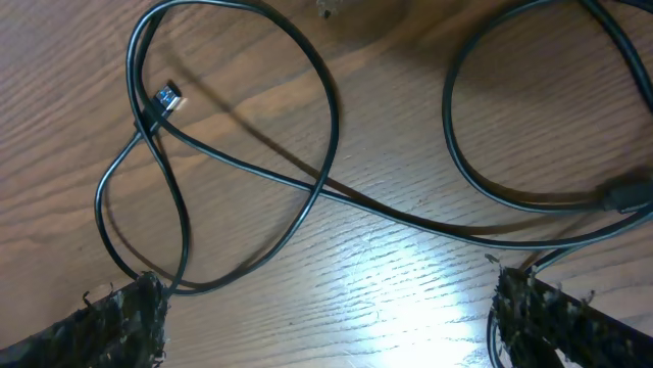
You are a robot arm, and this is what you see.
Estimate how far from the lens the surface at (x=488, y=168) is. A rough figure will do.
7 inches
Let me know the depth of the surface at (x=623, y=159). A rough figure will do.
6 inches
How far away does the surface at (x=331, y=74) sit from the point where this was shot? A rough figure will do.
7 inches
Need to know the nearer one: the surface at (x=487, y=345) or the surface at (x=144, y=139).
The surface at (x=487, y=345)
What's the depth of the surface at (x=230, y=278) in this frame? A rough figure will do.
9 inches
